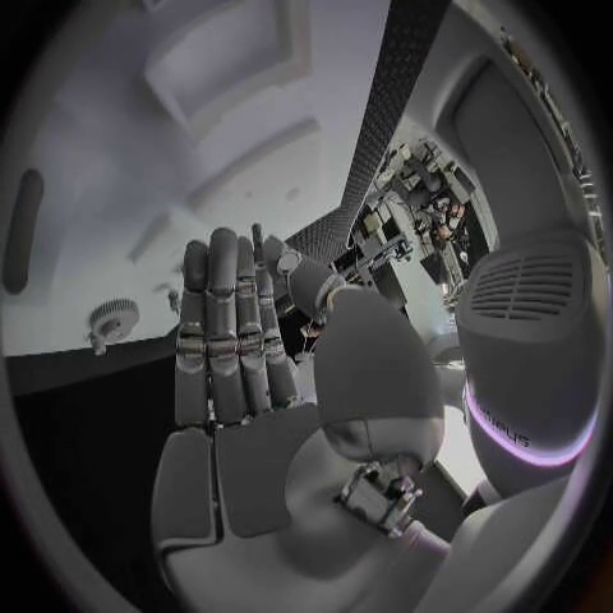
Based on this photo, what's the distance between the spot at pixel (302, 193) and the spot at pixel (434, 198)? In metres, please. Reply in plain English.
A straight line from the spot at pixel (302, 193) to the spot at pixel (434, 198) would be 2.659 metres long.
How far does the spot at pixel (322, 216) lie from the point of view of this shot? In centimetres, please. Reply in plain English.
From the viewpoint of this photo, the spot at pixel (322, 216) is 26.6 centimetres away.
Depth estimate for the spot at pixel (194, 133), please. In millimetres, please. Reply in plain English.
The camera sees the spot at pixel (194, 133) at a depth of 65 millimetres.
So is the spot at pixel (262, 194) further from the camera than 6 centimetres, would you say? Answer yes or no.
yes
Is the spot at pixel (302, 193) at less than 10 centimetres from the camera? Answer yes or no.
no
